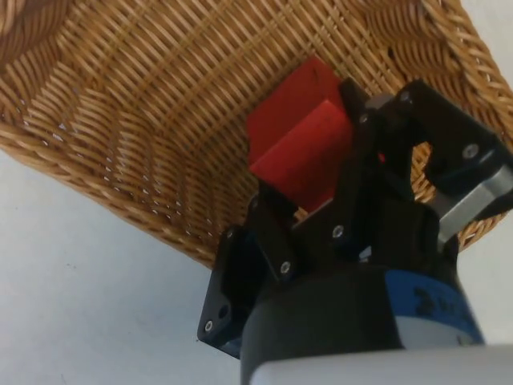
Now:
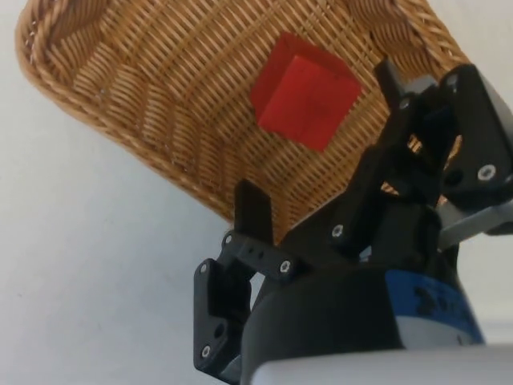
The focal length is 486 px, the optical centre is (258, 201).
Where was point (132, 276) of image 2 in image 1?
[100, 321]
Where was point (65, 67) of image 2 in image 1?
[12, 100]
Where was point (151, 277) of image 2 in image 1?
[123, 322]
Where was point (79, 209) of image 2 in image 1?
[35, 253]
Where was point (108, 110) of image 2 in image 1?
[70, 152]
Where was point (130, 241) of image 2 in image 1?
[97, 284]
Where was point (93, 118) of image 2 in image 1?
[51, 165]
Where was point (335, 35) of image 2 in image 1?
[348, 52]
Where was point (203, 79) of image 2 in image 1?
[189, 105]
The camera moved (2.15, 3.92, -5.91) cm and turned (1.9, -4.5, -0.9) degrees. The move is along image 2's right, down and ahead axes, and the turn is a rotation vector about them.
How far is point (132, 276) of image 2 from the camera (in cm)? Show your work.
Match in image 1: (100, 321)
Lens distortion: small
Corrected for the turn = (100, 321) rotated by (-1.9, 4.5, 0.9) degrees = (138, 333)
Parallax in y = 333 − 276 = 57 px
Pixels from centre = 333 − 201 = 132 px
Depth = (focal length × move down − pixels from centre × move ahead) / parallax = (486 × 3.92 − 132 × (-5.91)) / 57 = (1905.12 − (-780.12)) / 57 = 2685.24 / 57 = 47.1 cm
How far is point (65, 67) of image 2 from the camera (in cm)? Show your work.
Match in image 1: (12, 100)
Lens distortion: small
Corrected for the turn = (12, 100) rotated by (-1.9, 4.5, 0.9) degrees = (61, 117)
Parallax in y = 117 − 67 = 50 px
Pixels from centre = 117 − 201 = -84 px
Depth = (focal length × move down − pixels from centre × move ahead) / parallax = (486 × 3.92 − (-84) × (-5.91)) / 50 = (1905.12 − 496.44) / 50 = 1408.68 / 50 = 28.2 cm
